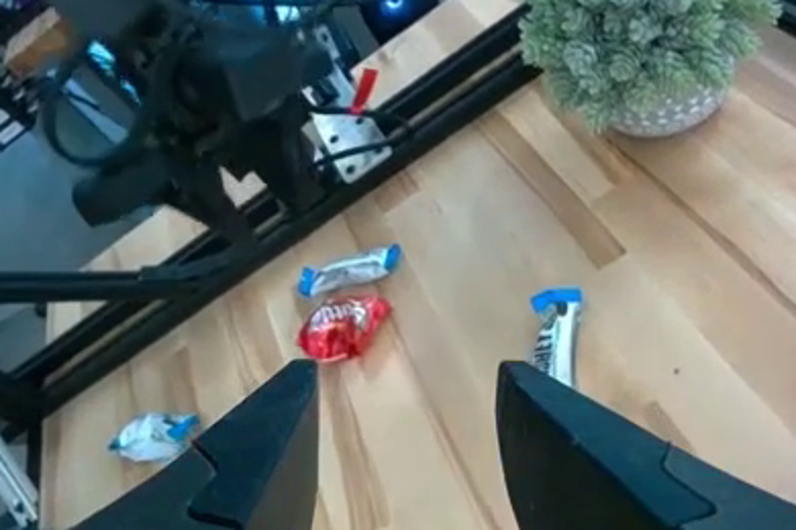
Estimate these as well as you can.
Break down the path from the hand to the bushy green potted plant into its three gripper-frame parts. Measure in centimeters.
right: 15.6 centimeters, up: 7.5 centimeters, forward: 32.6 centimeters
I'd like the distance from the camera to the reddish sweet. Measure in centimeters.
50.9 centimeters
gripper to the reddish sweet: go left or go right?
left
